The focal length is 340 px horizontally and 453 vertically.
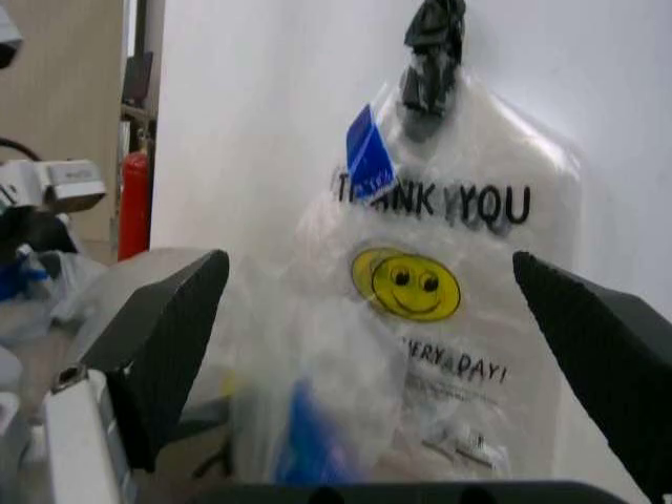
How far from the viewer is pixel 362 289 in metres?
0.436

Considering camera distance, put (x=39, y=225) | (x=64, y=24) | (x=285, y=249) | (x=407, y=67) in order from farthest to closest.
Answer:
(x=64, y=24) → (x=285, y=249) → (x=407, y=67) → (x=39, y=225)

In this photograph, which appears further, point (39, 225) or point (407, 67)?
point (407, 67)

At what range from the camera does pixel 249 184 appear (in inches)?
25.87

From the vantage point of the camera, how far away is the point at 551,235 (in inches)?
12.77

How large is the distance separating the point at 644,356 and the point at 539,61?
14.25 inches

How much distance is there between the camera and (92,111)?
180.2 cm

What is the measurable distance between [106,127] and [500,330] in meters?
2.158

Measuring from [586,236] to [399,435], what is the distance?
9.98 inches

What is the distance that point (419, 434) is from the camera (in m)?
0.397

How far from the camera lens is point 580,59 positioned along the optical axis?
1.096ft

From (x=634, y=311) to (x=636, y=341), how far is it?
11 mm

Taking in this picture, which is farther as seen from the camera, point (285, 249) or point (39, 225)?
point (285, 249)

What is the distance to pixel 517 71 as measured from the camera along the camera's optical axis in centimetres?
36.9

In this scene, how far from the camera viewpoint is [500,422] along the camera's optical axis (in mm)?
364

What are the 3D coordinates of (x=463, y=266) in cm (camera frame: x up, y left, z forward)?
(-0.8, -14.9, 38.8)

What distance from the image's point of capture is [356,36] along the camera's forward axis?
502 mm

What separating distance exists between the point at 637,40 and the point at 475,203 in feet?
0.569

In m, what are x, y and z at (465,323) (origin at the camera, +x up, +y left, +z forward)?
(-0.058, -0.151, 0.386)

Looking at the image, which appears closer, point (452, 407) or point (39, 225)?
point (39, 225)

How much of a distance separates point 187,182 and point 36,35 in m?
1.430

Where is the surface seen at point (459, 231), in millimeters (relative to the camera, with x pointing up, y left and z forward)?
(21, -145, 390)

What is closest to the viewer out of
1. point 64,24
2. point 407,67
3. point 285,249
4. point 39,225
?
point 39,225
